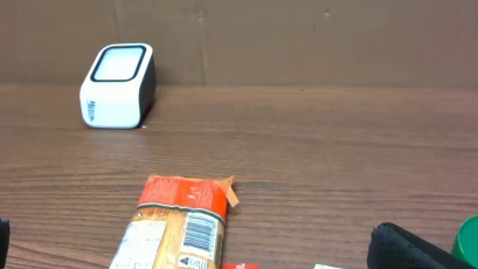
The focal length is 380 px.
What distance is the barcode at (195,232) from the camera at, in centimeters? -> 30.9 centimeters.
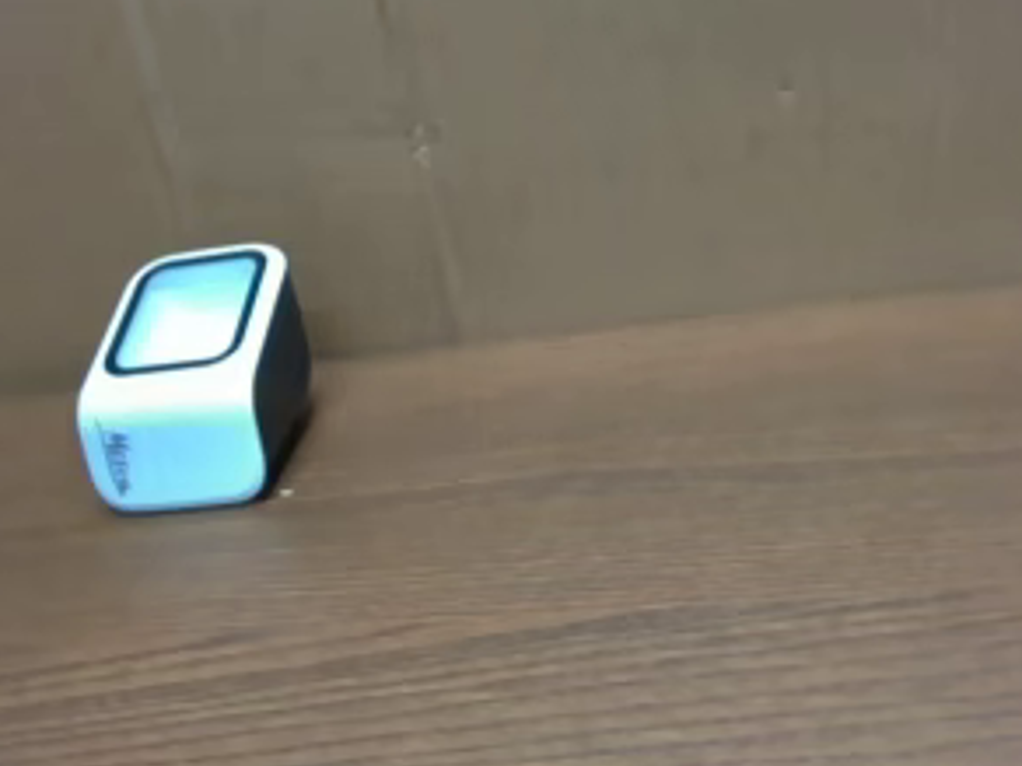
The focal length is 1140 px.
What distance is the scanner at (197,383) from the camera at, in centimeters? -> 51.8 centimeters.
